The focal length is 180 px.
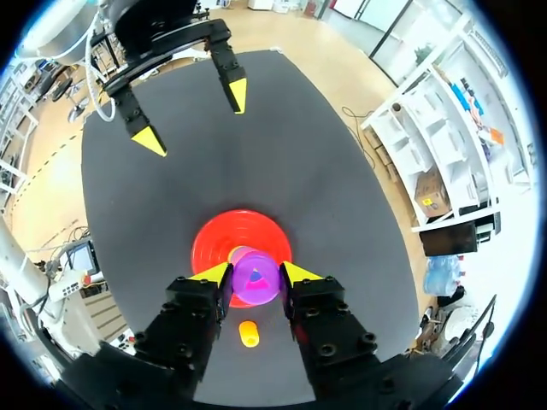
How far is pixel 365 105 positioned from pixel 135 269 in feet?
6.843

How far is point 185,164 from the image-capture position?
1.057 ft

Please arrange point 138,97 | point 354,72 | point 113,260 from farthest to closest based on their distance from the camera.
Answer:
point 354,72, point 138,97, point 113,260

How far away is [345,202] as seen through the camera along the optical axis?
36.1cm

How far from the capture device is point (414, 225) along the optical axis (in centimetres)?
121.5

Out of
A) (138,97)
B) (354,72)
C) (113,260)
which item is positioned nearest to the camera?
(113,260)

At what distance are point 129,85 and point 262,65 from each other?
0.442 meters

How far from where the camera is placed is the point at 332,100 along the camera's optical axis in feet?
4.548

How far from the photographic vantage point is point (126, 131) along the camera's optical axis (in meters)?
0.314

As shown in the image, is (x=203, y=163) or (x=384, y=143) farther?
(x=384, y=143)

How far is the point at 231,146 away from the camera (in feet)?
1.133

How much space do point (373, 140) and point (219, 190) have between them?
1504 mm

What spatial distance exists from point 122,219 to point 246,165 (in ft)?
0.899

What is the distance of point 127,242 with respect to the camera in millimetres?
268

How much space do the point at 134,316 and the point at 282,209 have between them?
0.376 meters

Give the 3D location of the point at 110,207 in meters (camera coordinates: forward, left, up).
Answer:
(0.274, 0.313, -0.016)

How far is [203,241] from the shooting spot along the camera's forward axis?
277mm

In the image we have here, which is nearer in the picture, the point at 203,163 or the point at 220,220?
the point at 220,220

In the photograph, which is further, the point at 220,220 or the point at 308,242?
the point at 308,242

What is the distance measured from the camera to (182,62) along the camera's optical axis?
1.277 meters

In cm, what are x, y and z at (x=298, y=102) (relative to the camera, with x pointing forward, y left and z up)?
(40.3, -9.0, 24.3)

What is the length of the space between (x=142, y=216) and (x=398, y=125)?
1.596 meters

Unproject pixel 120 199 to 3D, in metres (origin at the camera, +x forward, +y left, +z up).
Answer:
(0.282, 0.288, 0.000)
